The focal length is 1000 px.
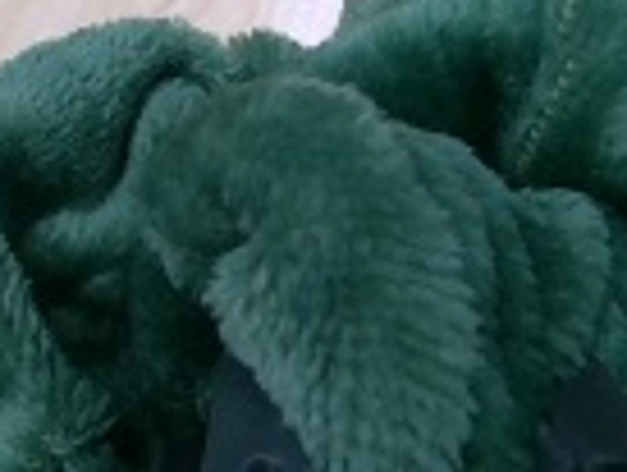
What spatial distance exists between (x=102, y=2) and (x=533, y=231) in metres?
0.263

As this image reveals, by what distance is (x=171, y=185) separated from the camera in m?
0.090

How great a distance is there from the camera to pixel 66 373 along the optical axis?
0.299 ft

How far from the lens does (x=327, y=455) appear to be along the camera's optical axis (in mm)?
75

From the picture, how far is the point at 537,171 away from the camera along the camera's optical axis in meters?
0.099

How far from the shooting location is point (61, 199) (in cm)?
9.9

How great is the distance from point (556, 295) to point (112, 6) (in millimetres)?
265

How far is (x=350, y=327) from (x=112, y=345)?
0.030 m

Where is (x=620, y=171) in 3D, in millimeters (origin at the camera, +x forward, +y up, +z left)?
(96, 6, -29)

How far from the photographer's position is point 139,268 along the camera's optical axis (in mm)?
96

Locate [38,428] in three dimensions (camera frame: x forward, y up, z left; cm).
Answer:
(9.0, -1.8, 2.5)

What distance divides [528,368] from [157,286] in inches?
1.40

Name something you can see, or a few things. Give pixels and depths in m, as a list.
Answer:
- bunched green cloth [336,323]: 0.076 m

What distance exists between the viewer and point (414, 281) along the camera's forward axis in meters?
0.077

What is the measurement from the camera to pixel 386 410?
75mm
